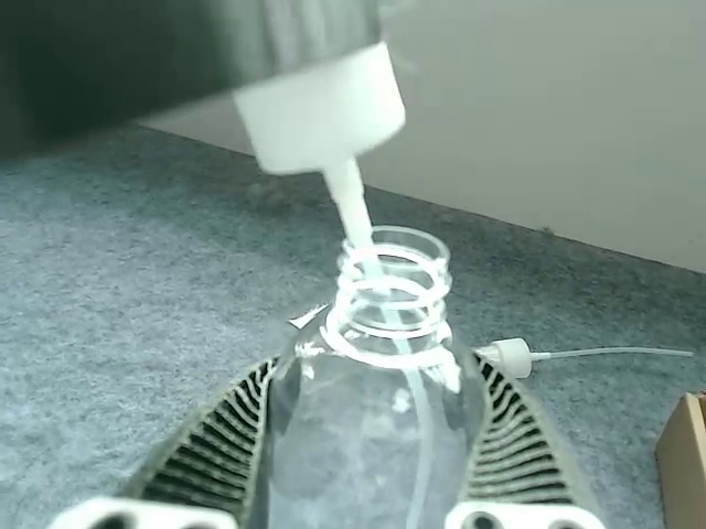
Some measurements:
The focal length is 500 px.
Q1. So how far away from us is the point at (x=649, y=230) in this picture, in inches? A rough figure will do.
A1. Looks like 17 in.

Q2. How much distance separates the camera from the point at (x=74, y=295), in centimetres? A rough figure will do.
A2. Approximately 32 cm.

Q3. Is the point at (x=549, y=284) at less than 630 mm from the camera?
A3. yep

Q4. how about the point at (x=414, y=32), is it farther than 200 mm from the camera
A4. yep

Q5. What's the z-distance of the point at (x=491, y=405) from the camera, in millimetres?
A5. Maybe 92 mm.

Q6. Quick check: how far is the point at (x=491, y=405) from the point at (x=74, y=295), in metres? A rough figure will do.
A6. Estimated: 0.31 m.

